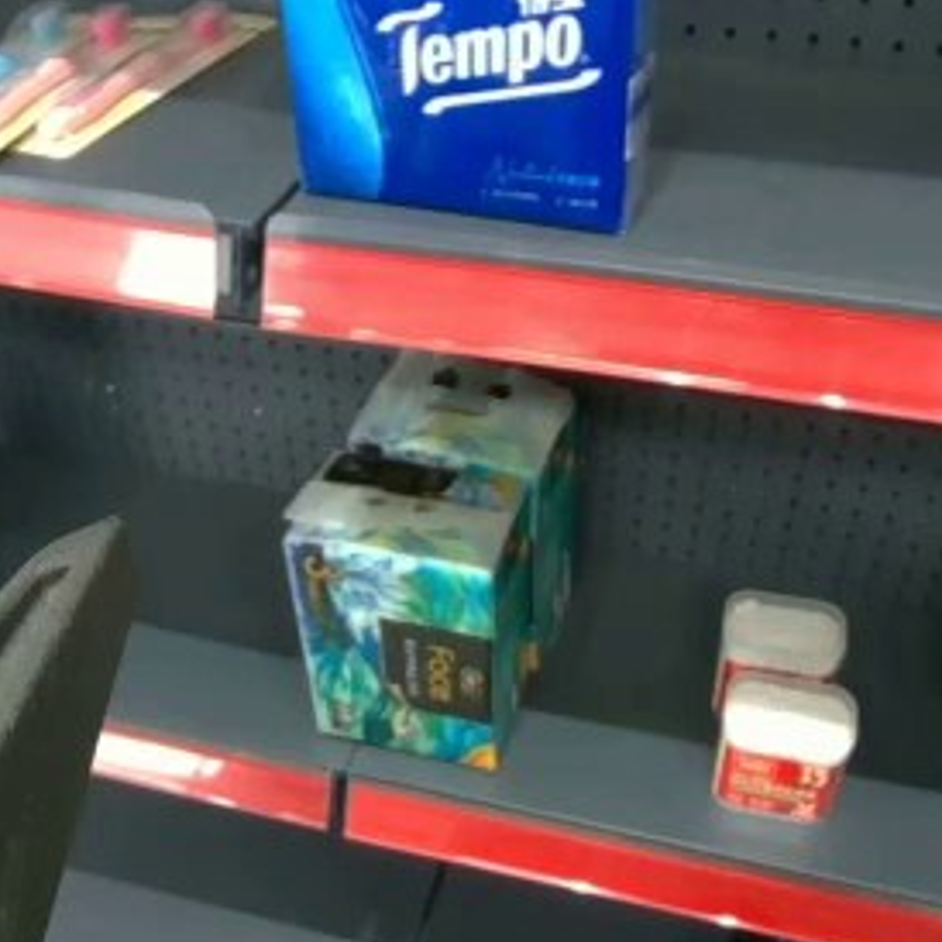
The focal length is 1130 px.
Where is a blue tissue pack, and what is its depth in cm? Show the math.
Position in the image: (469, 73)
Edges: (293, 99), (648, 99)
Size in the image = 648 − 293 = 355 px
Actual size ≈ 15.7 cm
Distance = focal length × actual size / size in the image = 1130 × 15.7 / 355 = 50.0 cm
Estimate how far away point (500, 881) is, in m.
1.09
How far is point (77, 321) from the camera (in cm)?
90.6
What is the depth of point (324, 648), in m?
0.71
